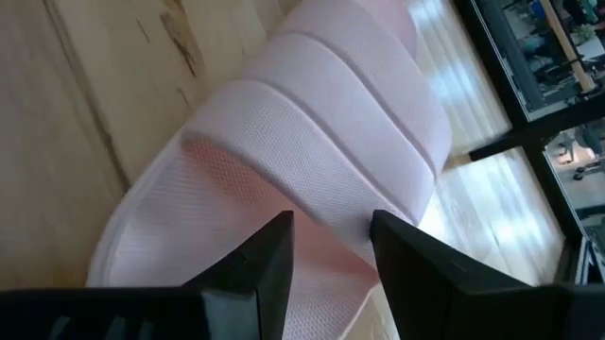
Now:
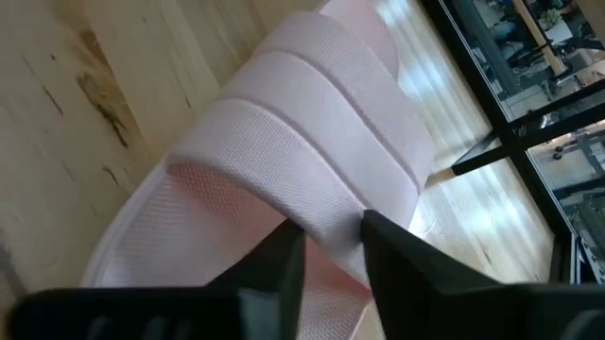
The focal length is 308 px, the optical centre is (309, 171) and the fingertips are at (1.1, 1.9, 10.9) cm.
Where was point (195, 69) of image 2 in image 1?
[249, 22]
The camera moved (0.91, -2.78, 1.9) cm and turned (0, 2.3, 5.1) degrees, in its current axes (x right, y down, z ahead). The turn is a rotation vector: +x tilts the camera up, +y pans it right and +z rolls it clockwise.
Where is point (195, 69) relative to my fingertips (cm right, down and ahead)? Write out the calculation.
Same point in image 1: (249, 22)
Lens distortion: small
Without the rotation = (249, 22) rotated by (0, -2.3, -5.1) degrees = (223, 27)
Disparity in y = 27 − 69 = -42 px
Pixels from centre = 27 − 171 = -144 px
Depth = (focal length × move down − pixels from centre × move ahead) / disparity = (308 × (-2.78) − (-144) × 1.9) / (-42) = (-856.24 − (-273.6)) / (-42) = -582.64 / (-42) = 13.9 cm
Right of the camera = (x − centre x) × depth / focal length = (195 − 309) × 13.9 / 308 = -5.1 cm
Down from the camera = (y − centre y) × depth / focal length = (69 − 171) × 13.9 / 308 = -4.6 cm
From the fingertips = (right, down, depth) − fingertips = (-5.1, -4.6, 13.9) − (1.1, 1.9, 10.9) = (-6.2, -6.5, 3.0) cm
Between the fingers? no
